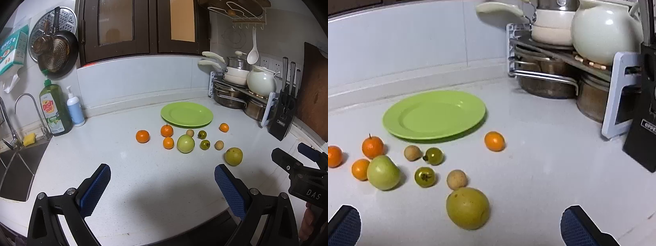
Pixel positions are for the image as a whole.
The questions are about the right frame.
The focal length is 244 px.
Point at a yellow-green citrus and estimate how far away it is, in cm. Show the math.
Location: (468, 208)
Opposite edges: (446, 208), (490, 208)
Apparent span = 490 - 446 = 44 px
Real span ≈ 5.0 cm
Distance = focal length × real span / apparent span = 244 × 5.0 / 44 = 27.7 cm
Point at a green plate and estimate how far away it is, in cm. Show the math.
Location: (435, 114)
Opposite edges: (382, 120), (486, 112)
Apparent span = √((486 - 382)² + (120 - 112)²) = 104 px
Real span ≈ 21.9 cm
Distance = focal length × real span / apparent span = 244 × 21.9 / 104 = 51.4 cm
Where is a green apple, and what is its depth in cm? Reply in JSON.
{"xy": [383, 173], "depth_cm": 32.0}
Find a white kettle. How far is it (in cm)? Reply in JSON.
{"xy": [604, 32], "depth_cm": 34.1}
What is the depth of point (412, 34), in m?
0.603
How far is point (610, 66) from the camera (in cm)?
37.4
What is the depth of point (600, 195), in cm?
29.5
